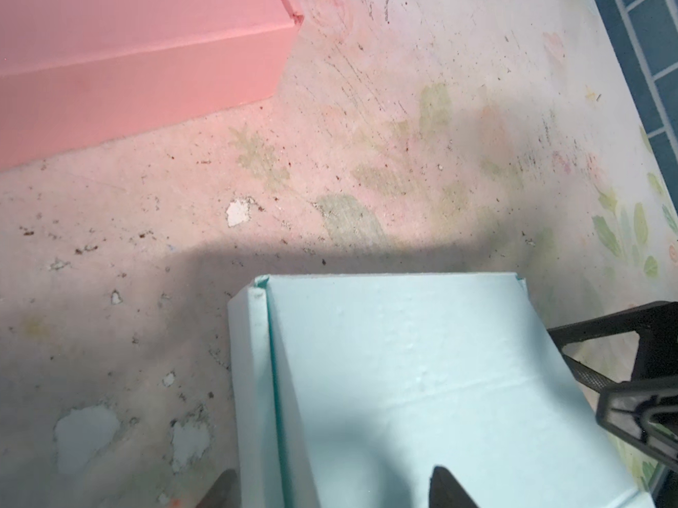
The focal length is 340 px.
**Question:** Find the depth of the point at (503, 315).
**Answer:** Roughly 16.4 cm.

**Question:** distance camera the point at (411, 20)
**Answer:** Roughly 26.9 cm.

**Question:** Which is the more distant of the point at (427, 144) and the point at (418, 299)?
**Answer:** The point at (427, 144).

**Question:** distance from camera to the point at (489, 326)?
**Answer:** Roughly 15.5 cm.

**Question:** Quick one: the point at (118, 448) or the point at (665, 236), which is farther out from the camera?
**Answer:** The point at (665, 236).

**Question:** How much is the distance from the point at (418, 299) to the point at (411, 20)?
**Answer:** Roughly 21.8 cm.

